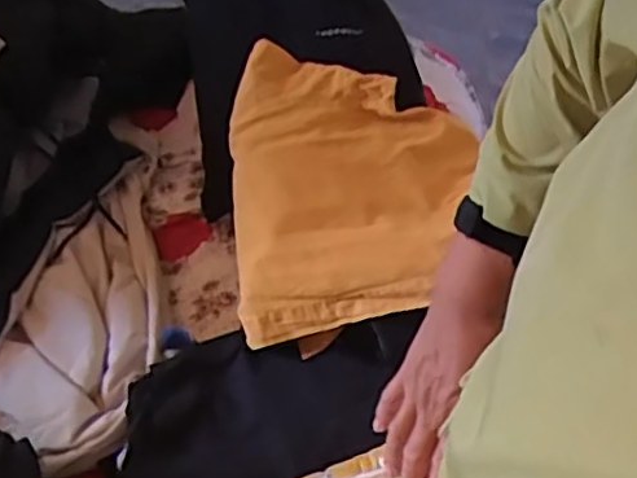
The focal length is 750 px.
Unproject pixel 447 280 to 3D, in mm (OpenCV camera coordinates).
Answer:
(88, 28, 506)

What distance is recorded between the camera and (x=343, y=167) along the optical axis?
31.73 inches

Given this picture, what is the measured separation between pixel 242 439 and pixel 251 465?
2.8 centimetres

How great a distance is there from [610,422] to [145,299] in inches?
29.69

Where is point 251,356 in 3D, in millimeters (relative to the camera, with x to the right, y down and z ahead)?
(-68, 122, 774)

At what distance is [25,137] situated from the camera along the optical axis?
3.203 feet

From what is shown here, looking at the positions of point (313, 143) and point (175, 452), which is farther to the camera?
point (313, 143)

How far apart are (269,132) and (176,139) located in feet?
1.016

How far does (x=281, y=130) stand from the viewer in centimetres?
83.5

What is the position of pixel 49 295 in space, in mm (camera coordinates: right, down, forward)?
(-311, 67, 894)

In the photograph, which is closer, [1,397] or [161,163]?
[1,397]

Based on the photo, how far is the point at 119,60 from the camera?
3.608 ft

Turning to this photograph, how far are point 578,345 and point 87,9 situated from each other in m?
1.044

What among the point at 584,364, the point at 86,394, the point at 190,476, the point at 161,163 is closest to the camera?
the point at 584,364

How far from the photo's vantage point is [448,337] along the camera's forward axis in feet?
1.674

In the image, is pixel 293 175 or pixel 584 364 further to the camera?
pixel 293 175

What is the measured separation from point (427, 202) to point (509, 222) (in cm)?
32.6

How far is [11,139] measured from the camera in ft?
3.142

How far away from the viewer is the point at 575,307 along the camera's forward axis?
24.3 centimetres

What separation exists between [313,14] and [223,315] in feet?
1.316

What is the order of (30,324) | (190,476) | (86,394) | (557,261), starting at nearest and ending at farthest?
(557,261) < (190,476) < (86,394) < (30,324)

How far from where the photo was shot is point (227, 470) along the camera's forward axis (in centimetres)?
69.6

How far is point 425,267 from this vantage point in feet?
2.347
